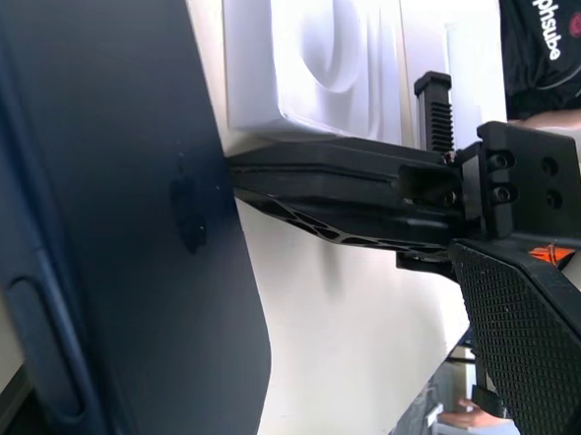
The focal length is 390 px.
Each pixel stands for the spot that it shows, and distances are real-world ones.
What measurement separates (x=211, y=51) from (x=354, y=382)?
0.15m

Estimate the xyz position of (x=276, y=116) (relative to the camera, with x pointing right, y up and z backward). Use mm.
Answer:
(-4, 29, -113)

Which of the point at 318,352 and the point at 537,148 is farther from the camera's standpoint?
the point at 318,352

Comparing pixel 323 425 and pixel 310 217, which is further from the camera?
pixel 323 425

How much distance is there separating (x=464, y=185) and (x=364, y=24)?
0.10 metres

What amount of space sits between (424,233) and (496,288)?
1.49 inches

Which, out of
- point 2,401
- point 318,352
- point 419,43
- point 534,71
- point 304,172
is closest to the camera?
point 2,401

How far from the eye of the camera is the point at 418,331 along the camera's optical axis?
24.5cm

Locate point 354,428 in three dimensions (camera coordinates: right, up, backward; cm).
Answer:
(3.0, -9.9, -18.2)

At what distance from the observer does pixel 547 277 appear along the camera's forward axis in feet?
0.23

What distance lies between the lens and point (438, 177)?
4.69 inches

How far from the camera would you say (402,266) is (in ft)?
0.50

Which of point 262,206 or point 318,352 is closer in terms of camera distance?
point 262,206

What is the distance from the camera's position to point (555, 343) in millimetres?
62

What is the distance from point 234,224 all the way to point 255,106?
0.119 ft

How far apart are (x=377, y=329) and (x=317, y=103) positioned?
124 mm

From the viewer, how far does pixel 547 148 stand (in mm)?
114

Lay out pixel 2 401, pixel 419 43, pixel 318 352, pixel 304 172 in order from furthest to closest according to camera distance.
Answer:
pixel 419 43, pixel 318 352, pixel 304 172, pixel 2 401

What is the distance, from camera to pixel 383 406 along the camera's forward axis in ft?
0.67

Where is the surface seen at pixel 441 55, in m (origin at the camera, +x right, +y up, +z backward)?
(0.096, 0.103, -0.247)

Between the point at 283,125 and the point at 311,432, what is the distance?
12.0cm

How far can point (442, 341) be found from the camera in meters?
0.28

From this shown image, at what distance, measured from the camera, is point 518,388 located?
0.07 m
